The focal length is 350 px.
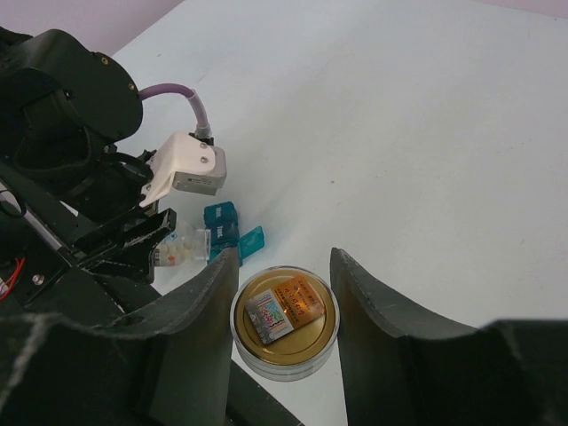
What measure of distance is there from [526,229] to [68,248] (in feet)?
1.93

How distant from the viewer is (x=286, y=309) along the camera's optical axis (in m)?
0.12

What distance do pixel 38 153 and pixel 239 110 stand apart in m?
0.38

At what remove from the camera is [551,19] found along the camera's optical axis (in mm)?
545

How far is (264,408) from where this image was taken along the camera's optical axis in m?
0.34

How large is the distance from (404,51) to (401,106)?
129mm

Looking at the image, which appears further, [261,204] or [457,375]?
[261,204]

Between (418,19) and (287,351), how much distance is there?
26.60 inches

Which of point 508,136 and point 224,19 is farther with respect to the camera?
point 224,19

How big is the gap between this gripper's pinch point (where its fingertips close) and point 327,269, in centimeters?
26.2

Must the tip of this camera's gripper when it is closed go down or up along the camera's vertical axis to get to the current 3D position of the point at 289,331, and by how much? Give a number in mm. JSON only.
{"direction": "down", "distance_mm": 22}

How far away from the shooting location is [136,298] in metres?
0.43

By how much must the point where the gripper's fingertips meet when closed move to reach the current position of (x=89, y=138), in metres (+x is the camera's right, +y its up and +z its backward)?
(-0.126, 0.066, -0.071)

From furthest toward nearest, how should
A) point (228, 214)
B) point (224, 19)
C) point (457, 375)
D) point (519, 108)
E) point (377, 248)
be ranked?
point (224, 19) → point (519, 108) → point (228, 214) → point (377, 248) → point (457, 375)

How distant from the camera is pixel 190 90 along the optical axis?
27.8cm

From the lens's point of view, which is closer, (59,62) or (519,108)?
(59,62)

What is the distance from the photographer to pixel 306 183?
471mm

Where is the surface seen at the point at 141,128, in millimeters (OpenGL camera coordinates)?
(-251, 149, -591)

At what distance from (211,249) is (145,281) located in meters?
0.08

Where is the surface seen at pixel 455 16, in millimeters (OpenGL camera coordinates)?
(290, 345, -594)

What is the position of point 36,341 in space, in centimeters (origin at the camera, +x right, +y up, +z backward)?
(-2.5, -1.3, -3.5)

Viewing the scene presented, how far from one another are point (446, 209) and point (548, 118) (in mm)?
199

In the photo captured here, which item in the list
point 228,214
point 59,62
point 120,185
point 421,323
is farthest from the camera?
point 228,214

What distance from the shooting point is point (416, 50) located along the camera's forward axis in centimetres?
56.9

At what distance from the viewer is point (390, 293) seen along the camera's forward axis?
9.5cm

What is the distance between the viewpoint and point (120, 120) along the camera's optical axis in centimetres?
23.1

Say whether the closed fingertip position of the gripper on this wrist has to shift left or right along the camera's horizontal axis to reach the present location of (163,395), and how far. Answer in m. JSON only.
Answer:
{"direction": "left", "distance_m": 0.022}
